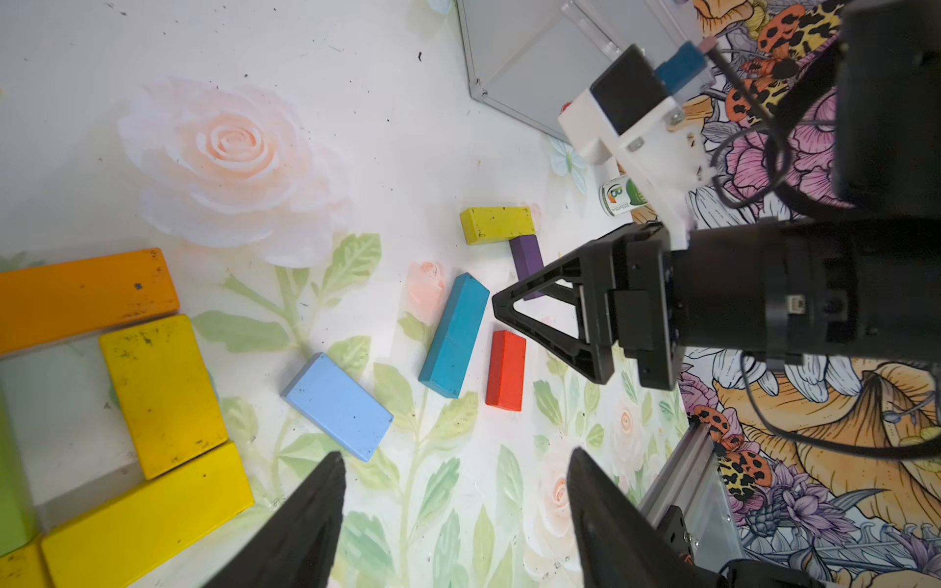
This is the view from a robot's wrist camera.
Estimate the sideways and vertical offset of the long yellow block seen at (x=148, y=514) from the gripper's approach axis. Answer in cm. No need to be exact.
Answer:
Aligning the claw with the long yellow block seen at (x=148, y=514) in the gripper frame takes 13cm to the left and 5cm down.
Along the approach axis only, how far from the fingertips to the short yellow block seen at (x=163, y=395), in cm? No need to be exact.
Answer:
Along the gripper's pointing direction, the short yellow block seen at (x=163, y=395) lies ahead of the fingertips by 5cm.
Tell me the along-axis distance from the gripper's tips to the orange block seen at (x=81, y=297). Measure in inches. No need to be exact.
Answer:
The gripper's remaining advance to be level with the orange block seen at (x=81, y=297) is 2in.
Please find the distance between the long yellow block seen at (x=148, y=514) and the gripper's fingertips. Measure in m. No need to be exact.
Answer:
The long yellow block seen at (x=148, y=514) sits 0.14m from the gripper's fingertips.
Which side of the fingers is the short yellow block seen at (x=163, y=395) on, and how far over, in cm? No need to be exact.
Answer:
Measured left/right from the fingertips, the short yellow block seen at (x=163, y=395) sits 13cm to the left.
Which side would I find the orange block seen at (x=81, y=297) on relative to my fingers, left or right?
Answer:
The orange block seen at (x=81, y=297) is positioned to the gripper's left.
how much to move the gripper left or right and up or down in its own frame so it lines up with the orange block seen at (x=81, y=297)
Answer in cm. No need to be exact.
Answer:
To line the gripper up with the orange block seen at (x=81, y=297) in its own frame, it should move 16cm to the left and 2cm up.
